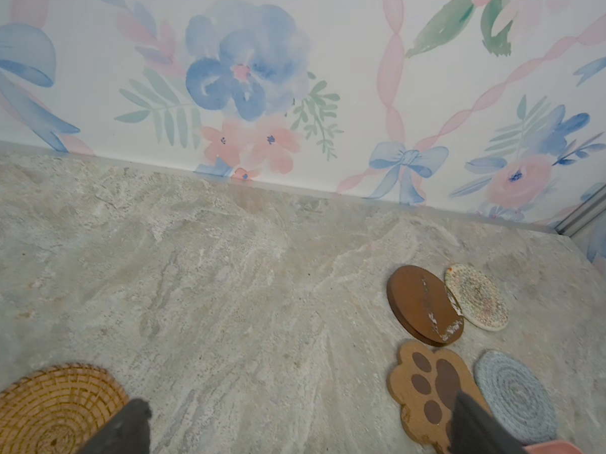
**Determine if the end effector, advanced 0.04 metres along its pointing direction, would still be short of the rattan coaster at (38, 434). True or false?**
True.

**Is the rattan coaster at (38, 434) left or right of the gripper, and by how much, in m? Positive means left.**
+0.182

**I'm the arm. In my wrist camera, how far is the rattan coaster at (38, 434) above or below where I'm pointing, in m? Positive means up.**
-0.147

